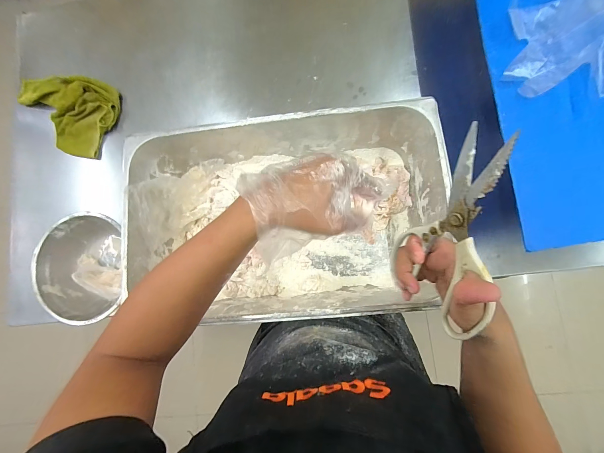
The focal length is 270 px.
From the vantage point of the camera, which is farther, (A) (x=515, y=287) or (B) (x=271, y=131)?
(A) (x=515, y=287)

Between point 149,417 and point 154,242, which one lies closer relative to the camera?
point 149,417

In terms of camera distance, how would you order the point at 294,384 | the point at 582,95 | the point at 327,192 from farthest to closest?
the point at 582,95
the point at 294,384
the point at 327,192

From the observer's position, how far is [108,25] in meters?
0.637

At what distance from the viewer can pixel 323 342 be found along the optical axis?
33.6 cm

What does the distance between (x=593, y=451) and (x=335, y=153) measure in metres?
1.677

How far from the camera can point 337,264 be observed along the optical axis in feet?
1.747

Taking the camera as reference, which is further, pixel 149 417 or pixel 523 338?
pixel 523 338

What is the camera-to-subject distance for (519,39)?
400mm

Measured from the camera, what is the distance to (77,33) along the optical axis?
63.8 centimetres

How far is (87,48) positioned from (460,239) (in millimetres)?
887

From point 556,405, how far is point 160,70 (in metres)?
1.934

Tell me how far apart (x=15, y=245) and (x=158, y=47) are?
56.1 centimetres

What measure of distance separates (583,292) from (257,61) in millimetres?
1627

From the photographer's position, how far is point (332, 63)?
0.587m

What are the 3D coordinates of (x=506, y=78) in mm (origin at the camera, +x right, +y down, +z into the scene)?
(302, -219, 394)

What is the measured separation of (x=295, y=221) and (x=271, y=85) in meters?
0.474

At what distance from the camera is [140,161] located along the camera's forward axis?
0.455 metres

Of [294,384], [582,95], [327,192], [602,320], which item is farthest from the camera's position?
[602,320]

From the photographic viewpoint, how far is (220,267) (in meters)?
0.257

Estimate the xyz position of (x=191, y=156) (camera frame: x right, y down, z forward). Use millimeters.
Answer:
(-214, -135, 514)

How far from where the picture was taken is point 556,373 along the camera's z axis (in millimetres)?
1244

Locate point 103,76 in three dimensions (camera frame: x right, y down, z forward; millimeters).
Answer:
(-476, -359, 640)
